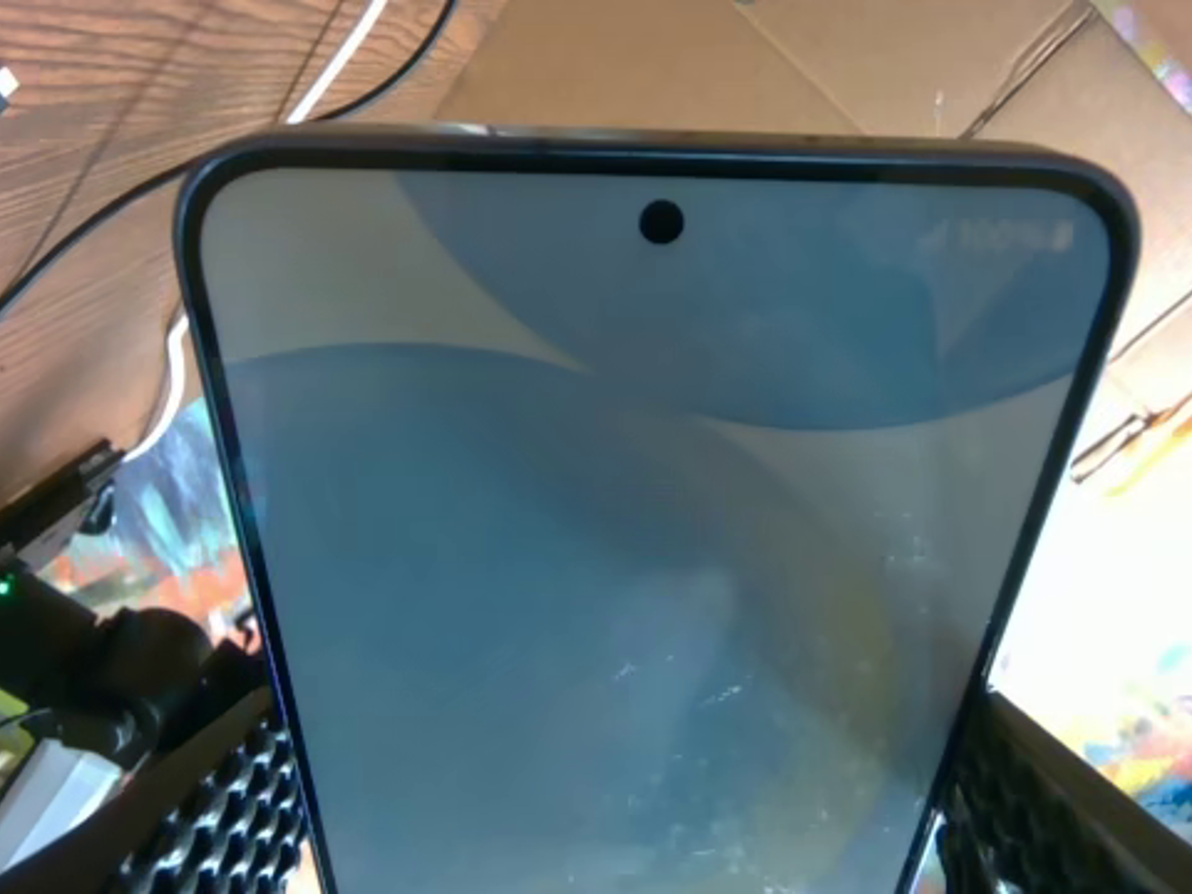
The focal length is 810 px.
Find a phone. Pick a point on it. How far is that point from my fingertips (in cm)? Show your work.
Where the fingertips would meet: at (590, 733), depth ≈ 9.5 cm
Phone: at (649, 386), depth ≈ 6.7 cm
Forward = object depth - fingertip depth = 6.7 - 9.5 = -2.8 cm
Right of the fingertips ≈ 0.5 cm
Down from the fingertips ≈ -3.9 cm
Total distance = sqrt(forward^2 + right^2 + down^2) = sqrt((-2.8)^2 + 0.5^2 + (-3.9)^2) = 4.8 cm
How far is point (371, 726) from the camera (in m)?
0.085
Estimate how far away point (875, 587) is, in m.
0.077
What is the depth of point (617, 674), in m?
0.082
